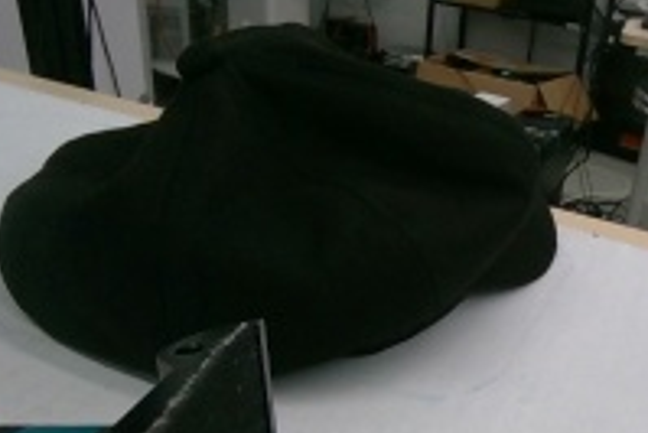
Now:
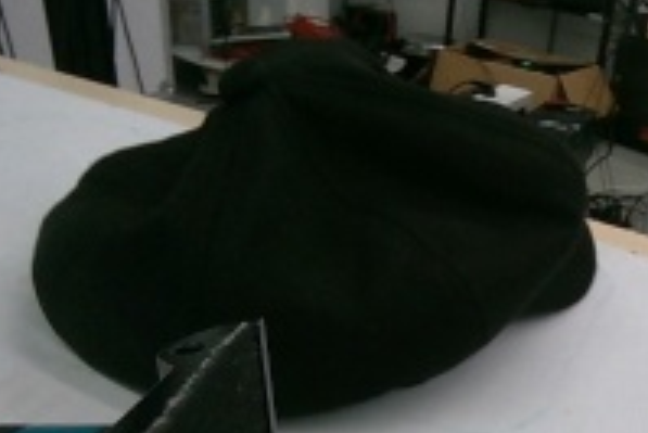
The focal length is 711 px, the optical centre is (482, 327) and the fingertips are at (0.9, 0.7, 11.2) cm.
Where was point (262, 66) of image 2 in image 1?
[219, 46]
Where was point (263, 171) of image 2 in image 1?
[218, 142]
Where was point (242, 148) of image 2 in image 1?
[199, 122]
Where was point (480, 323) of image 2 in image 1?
[433, 290]
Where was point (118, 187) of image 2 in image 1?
[79, 167]
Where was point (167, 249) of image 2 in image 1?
[124, 216]
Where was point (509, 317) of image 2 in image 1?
[465, 287]
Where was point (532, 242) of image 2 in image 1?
[485, 212]
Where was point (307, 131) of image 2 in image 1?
[263, 106]
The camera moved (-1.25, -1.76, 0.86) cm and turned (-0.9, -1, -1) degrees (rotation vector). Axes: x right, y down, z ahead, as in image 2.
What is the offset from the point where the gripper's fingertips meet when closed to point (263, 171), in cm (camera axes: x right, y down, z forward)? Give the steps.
In image 1: (218, 142)
Lens distortion: small
With the camera's turn undone = (218, 142) rotated by (0.9, 1, 1) degrees = (234, 127)
Shift in y = 127 - 171 = -44 px
Pixels from centre = 127 - 327 = -200 px
Depth = (focal length * move down - pixels from centre * move ahead) / shift = (711 * (-1.76) - (-200) * 0.86) / (-44) = (-1251.36 - (-172)) / (-44) = -1079.36 / (-44) = 24.5 cm
Right of the camera = (x - centre x) * depth / focal length = (263 - 482) * 24.5 / 711 = -7.5 cm
Down from the camera = (y - centre y) * depth / focal length = (171 - 327) * 24.5 / 711 = -5.4 cm
From the fingertips = (right, down, depth) - fingertips = (-7.5, -5.4, 24.5) - (0.9, 0.7, 11.2) = (-8.4, -6.1, 13.3) cm
Would the fingertips close on that exact spot? no
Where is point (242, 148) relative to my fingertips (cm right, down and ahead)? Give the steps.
In image 1: (199, 122)
Lens distortion: small
With the camera's turn undone = (199, 122) rotated by (0.9, 1, 1) degrees = (216, 106)
Shift in y = 106 - 148 = -42 px
Pixels from centre = 106 - 327 = -221 px
Depth = (focal length * move down - pixels from centre * move ahead) / shift = (711 * (-1.76) - (-221) * 0.86) / (-42) = (-1251.36 - (-190.06)) / (-42) = -1061.3 / (-42) = 25.3 cm
Right of the camera = (x - centre x) * depth / focal length = (242 - 482) * 25.3 / 711 = -8.5 cm
Down from the camera = (y - centre y) * depth / focal length = (148 - 327) * 25.3 / 711 = -6.4 cm
From the fingertips = (right, down, depth) - fingertips = (-8.5, -6.4, 25.3) - (0.9, 0.7, 11.2) = (-9.4, -7.1, 14.1) cm
Would the fingertips close on that exact spot? no
